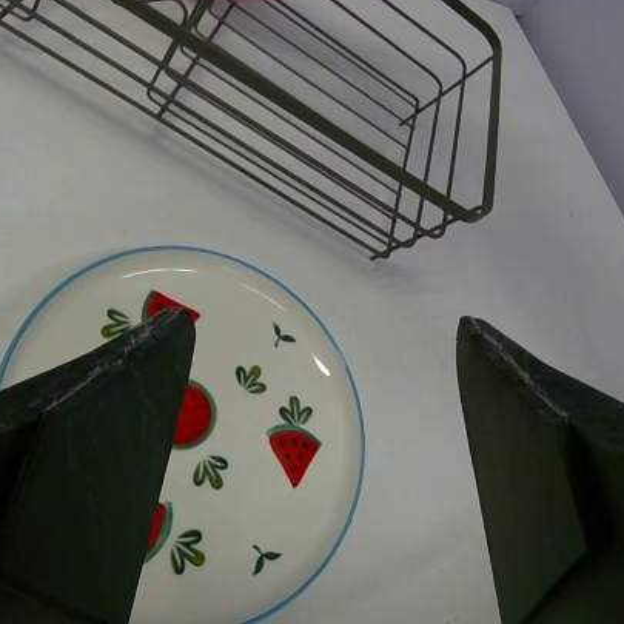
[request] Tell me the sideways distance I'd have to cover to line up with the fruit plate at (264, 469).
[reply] It's 1.6 inches to the left.
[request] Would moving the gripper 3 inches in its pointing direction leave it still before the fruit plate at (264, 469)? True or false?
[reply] false
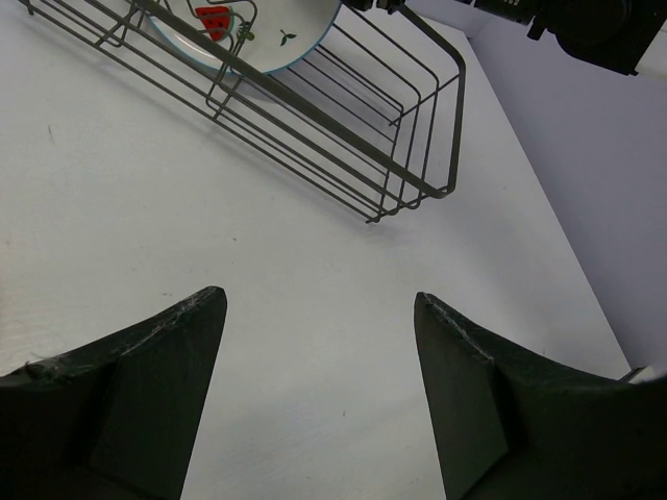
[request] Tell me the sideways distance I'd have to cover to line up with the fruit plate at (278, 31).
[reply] It's 2.0 inches to the left.
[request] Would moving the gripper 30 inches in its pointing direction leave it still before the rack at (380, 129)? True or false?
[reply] false
